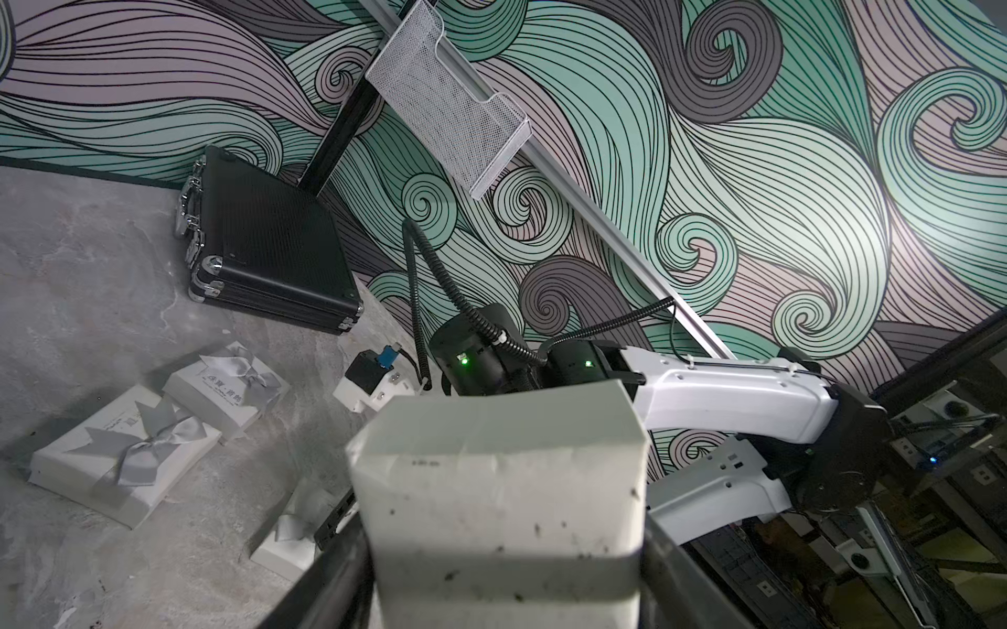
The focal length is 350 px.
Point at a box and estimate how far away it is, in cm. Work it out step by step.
Position in the image: (96, 477)
Endpoints: (85, 420), (165, 495)
Apparent size = √((165 - 85)² + (495 - 420)²) = 110 px
Physical size ≈ 7.5 cm
Distance = focal length · physical size / apparent size = 350 · 7.5 / 110 = 23.9 cm
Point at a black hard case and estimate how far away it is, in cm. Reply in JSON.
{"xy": [264, 256], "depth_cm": 46.7}
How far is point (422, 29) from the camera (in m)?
0.60
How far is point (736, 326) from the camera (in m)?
0.63
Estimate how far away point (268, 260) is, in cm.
46.7
